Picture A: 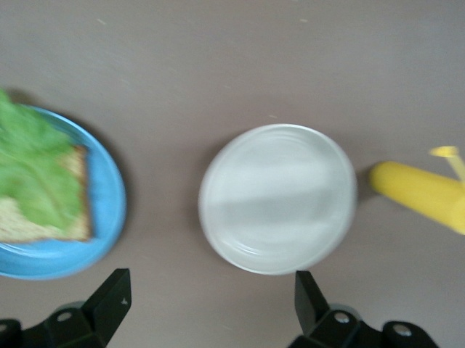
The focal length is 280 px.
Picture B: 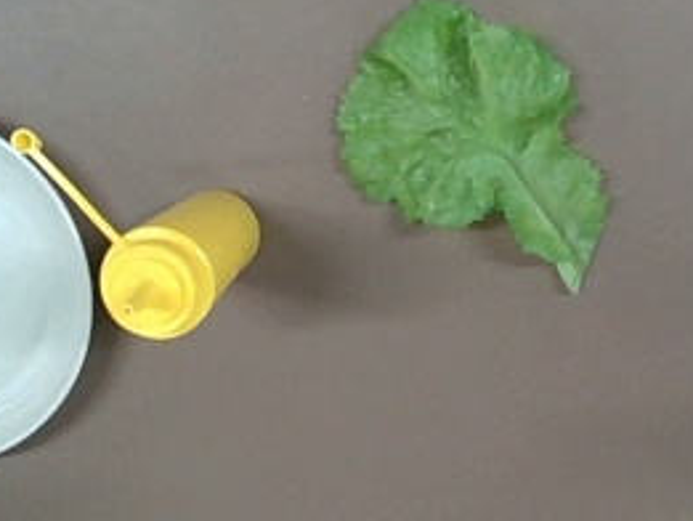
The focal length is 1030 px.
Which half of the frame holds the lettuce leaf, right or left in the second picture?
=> right
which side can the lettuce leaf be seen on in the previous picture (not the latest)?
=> left
